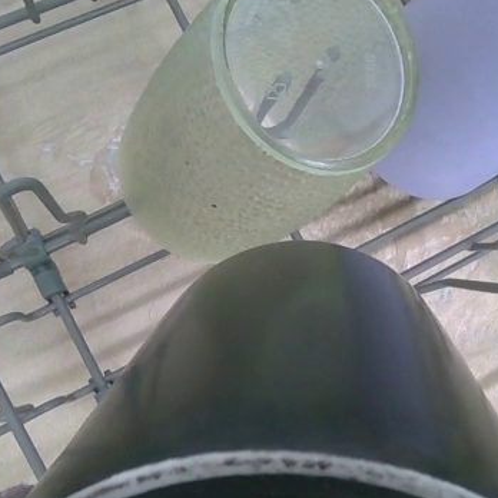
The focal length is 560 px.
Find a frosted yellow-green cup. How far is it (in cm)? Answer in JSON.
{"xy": [282, 92], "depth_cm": 13.7}
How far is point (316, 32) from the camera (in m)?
0.140
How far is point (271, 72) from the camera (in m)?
0.136
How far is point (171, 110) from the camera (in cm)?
15.8
